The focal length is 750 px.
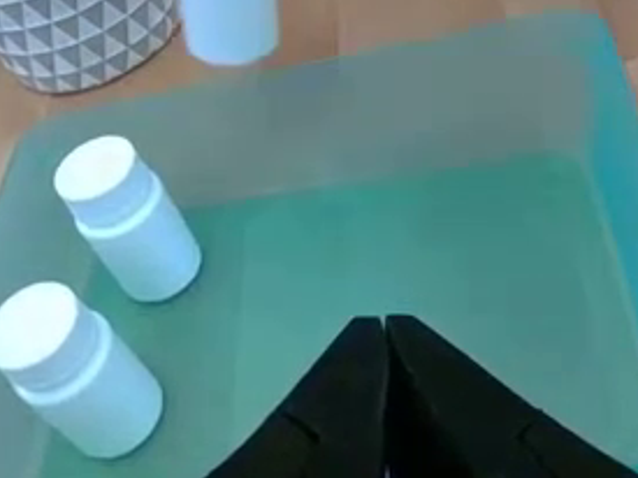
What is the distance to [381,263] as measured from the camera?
1.058 ft

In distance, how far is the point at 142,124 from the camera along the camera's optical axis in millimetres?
333

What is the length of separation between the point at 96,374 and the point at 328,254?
0.116 meters

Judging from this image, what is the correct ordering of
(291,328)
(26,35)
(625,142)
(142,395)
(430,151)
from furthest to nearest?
(26,35) > (430,151) > (291,328) > (142,395) > (625,142)

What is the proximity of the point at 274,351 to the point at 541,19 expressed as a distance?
0.551ft

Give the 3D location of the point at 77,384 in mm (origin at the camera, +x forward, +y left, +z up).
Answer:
(257, 84, -50)

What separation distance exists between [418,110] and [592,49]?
0.074 m

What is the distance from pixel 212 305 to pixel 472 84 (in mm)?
146

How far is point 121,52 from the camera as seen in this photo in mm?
451

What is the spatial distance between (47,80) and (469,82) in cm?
27.3

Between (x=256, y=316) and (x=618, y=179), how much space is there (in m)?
0.153

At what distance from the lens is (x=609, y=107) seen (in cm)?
28.0

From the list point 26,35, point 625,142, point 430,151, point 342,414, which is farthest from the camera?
point 26,35

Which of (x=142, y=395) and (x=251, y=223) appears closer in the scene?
(x=142, y=395)

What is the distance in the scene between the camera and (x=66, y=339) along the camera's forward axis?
0.811 feet

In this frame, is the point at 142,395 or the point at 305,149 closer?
the point at 142,395

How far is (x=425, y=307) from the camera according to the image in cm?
30.4

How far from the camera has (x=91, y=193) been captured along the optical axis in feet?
0.959

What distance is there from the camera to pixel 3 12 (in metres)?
0.417

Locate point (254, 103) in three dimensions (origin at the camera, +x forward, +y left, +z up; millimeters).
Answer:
(323, 28, 59)

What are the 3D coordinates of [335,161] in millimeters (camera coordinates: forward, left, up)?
(347, -7, 36)

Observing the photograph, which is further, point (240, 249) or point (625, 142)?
point (240, 249)

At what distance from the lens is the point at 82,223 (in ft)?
0.994
